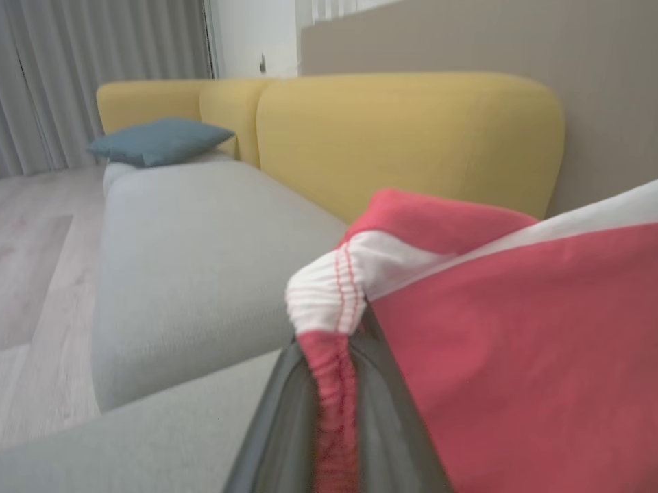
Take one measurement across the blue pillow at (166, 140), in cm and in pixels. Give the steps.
Real span: about 62.5 cm
Edges: (91, 152), (232, 131)
Span in pixels = sqrt((232 - 91)^2 + (152 - 131)^2) = 143 px
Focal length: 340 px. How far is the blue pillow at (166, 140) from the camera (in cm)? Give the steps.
Distance from the camera = focal length * real span / span in pixels = 340 * 62.5 / 143 = 148.6 cm
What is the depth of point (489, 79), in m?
0.592
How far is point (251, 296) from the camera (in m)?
0.551
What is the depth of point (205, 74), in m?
3.119
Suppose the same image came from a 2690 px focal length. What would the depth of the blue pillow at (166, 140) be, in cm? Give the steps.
Distance from the camera = focal length * real span / span in pixels = 2690 * 62.5 / 143 = 1175.7 cm
